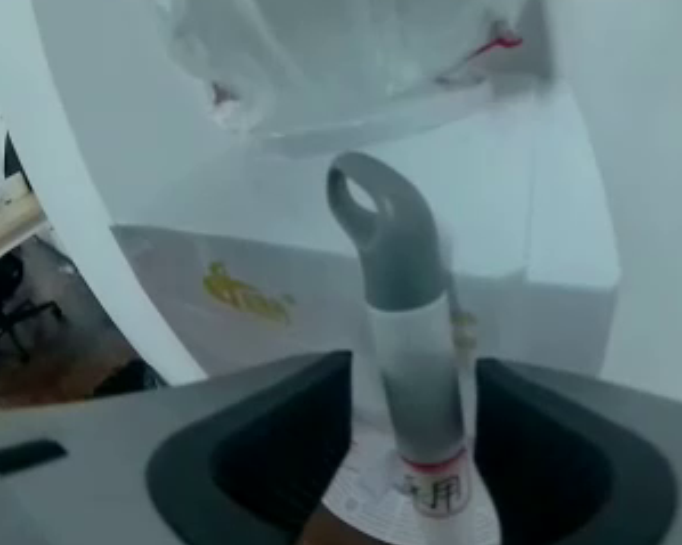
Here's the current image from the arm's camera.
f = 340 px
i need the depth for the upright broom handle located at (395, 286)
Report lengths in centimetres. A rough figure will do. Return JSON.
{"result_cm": 10}
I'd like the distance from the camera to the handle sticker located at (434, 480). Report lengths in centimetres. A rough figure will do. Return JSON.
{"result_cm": 12}
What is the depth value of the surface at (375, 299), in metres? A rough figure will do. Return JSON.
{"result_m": 0.10}
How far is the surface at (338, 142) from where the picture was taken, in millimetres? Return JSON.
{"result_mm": 165}
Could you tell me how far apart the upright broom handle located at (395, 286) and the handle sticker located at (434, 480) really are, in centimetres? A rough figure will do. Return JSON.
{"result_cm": 8}
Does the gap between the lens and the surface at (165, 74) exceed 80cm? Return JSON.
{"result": false}
